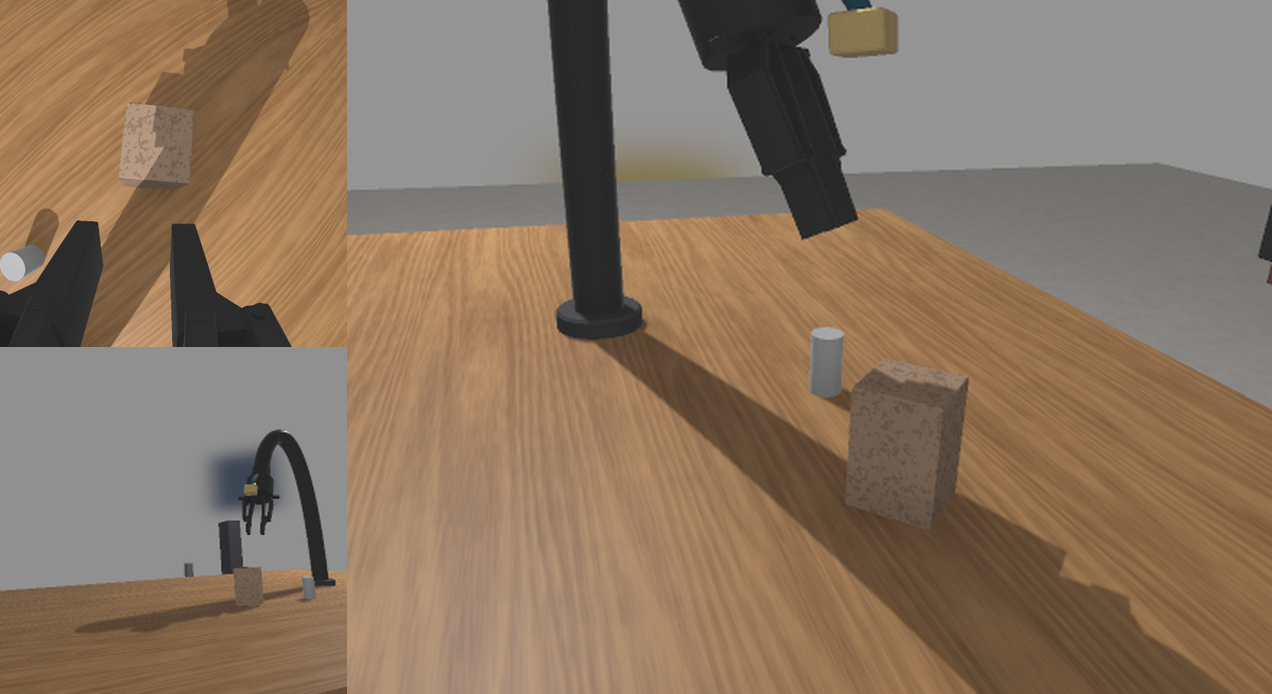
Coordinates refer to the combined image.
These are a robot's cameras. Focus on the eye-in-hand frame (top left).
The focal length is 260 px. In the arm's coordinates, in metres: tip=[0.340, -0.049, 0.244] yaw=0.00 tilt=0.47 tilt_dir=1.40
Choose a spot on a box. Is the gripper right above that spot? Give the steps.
Box: at (156, 147)
Spot straight below the gripper: (136, 221)
Error right in the image ~ 0.014 m
Error up in the image ~ 0.063 m
Image right, in the arm's axes = (cos(yaw), sin(yaw)) = (cos(0.00), sin(0.00)) = (1.000, 0.000)
Image up, in the arm's axes = (-sin(yaw), cos(yaw)) = (0.000, 1.000)
Move = error right * image right + error up * image up = 0.014 * (1.000, 0.000) + 0.063 * (0.000, 1.000) = (0.014, 0.063) m
New position = tip + move = (0.340, -0.049) + (0.014, 0.063) = (0.354, 0.014) m
Distance to move = sqrt(0.014**2 + 0.063**2) = 0.065 m
Lined up (within 0.02 m)? 0.065 >= 0.02, so no
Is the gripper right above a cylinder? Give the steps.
Cylinder: at (22, 262)
Spot straight below the gripper: (136, 221)
Error right in the image ~ -0.111 m
Error up in the image ~ -0.042 m
Image right, in the arm's axes = (cos(yaw), sin(yaw)) = (cos(0.00), sin(0.00)) = (1.000, 0.000)
Image up, in the arm's axes = (-sin(yaw), cos(yaw)) = (0.000, 1.000)
Move = error right * image right + error up * image up = -0.111 * (1.000, 0.000) + (-0.042) * (0.000, 1.000) = (-0.111, -0.042) m
New position = tip + move = (0.340, -0.049) + (-0.111, -0.042) = (0.229, -0.091) m
Distance to move = sqrt((-0.111)**2 + (-0.042)**2) = 0.119 m
Lined up (within 0.02 m)? 0.119 >= 0.02, so no
